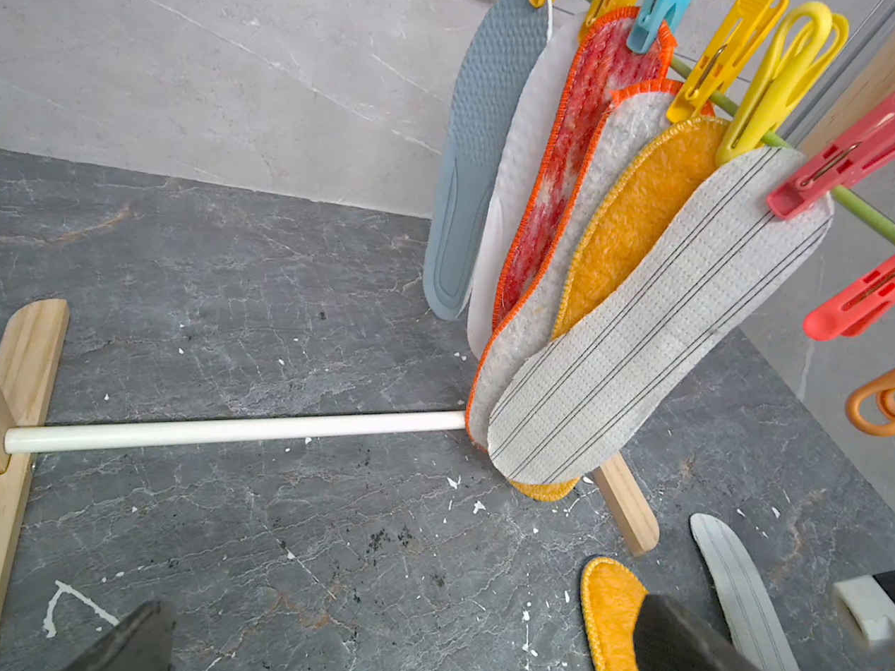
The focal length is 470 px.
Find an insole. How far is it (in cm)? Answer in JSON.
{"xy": [593, 384], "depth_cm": 26.8}
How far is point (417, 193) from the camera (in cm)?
58.0
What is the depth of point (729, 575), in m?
0.372
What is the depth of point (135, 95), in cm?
44.1
